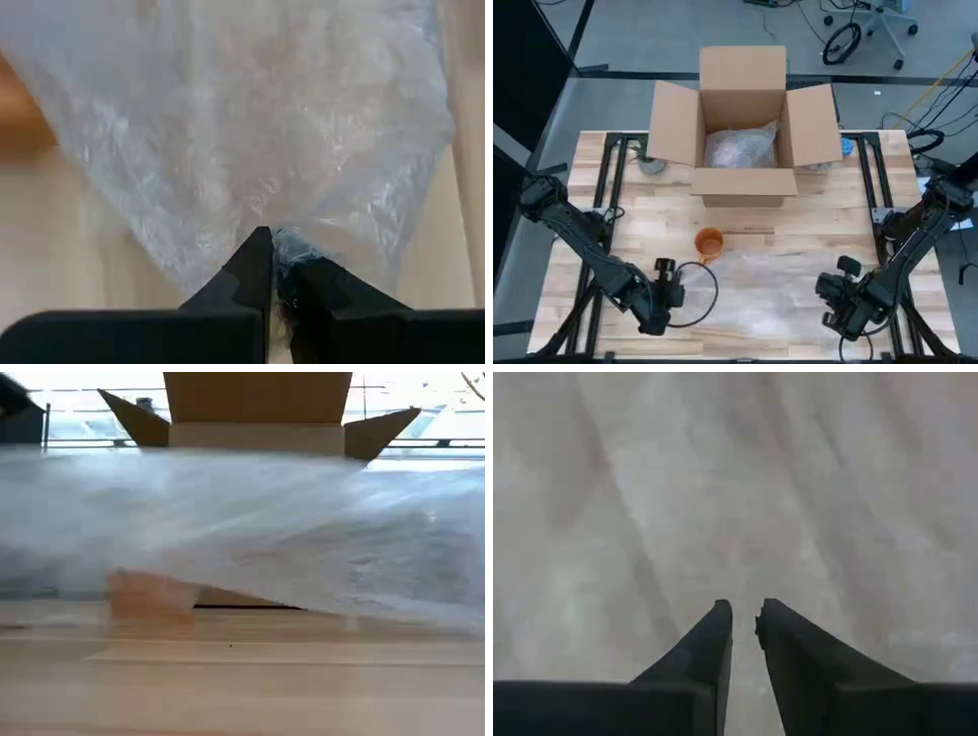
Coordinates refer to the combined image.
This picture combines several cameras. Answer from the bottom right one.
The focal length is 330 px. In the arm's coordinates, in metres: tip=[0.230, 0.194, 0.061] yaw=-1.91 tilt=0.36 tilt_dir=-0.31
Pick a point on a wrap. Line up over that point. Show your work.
Wrap: at (692, 492)
Where the gripper would land: (735, 590)
Error right in the image: about -0.023 m
Error up in the image: about 0.051 m
Image right, in the arm's axes = (cos(yaw), sin(yaw)) = (cos(-1.91), sin(-1.91)) = (-0.333, -0.943)
Image up, in the arm's axes = (-sin(yaw), cos(yaw)) = (0.943, -0.333)
Move = error right * image right + error up * image up = -0.023 * (-0.333, -0.943) + 0.051 * (0.943, -0.333) = (0.056, 0.005) m
Goal = tip + move = (0.230, 0.194) + (0.056, 0.005) = (0.286, 0.199) m
Length of the move = sqrt(0.056^2 + 0.005^2) = 0.056 m
Lined up before moving (within 0.02 m)? 0.056 >= 0.02, so no
